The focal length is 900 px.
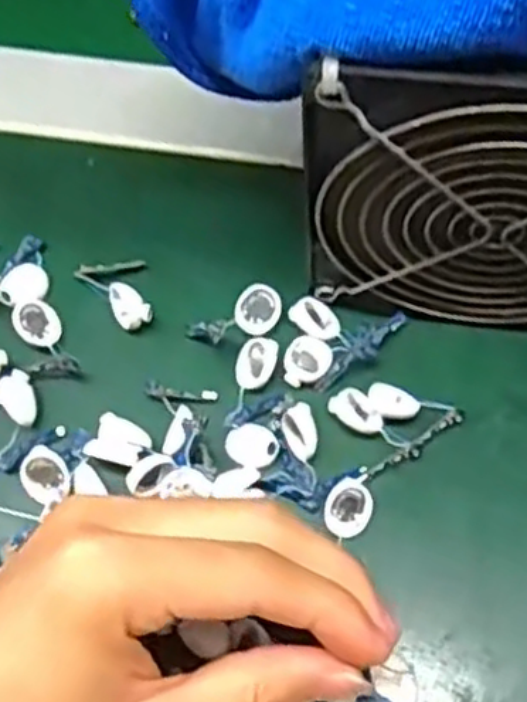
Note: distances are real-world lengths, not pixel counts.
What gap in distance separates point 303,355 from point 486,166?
0.100 meters

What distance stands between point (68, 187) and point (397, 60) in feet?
0.586

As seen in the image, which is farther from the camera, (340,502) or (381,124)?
(340,502)

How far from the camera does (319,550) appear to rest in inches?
9.41

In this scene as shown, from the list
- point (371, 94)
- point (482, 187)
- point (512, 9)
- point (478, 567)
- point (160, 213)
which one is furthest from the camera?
point (160, 213)

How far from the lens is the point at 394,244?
293mm

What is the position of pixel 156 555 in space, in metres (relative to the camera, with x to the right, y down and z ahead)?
(-0.026, 0.049, 0.213)

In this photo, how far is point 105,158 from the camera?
14.82 inches

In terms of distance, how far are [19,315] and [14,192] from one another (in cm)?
6.0

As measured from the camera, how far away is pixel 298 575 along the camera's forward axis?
0.737ft

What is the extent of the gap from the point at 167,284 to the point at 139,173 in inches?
2.20

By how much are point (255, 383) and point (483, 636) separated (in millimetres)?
116

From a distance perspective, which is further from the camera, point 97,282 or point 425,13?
point 97,282

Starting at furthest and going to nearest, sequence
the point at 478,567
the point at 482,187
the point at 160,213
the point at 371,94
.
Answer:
the point at 160,213 > the point at 478,567 > the point at 482,187 > the point at 371,94

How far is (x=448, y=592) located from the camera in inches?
11.41

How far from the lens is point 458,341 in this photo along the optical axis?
33.3cm

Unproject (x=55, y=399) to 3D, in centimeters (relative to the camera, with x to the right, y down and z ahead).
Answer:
(-7.4, 1.8, 32.6)

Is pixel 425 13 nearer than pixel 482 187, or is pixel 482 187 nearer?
pixel 425 13

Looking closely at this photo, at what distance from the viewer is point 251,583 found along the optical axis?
22.0 centimetres

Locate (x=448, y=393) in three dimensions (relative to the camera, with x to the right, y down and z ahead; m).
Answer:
(0.067, 0.015, 0.322)

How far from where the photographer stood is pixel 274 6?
10.12 inches

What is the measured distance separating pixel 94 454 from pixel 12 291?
7.3 centimetres

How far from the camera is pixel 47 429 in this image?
0.321 meters
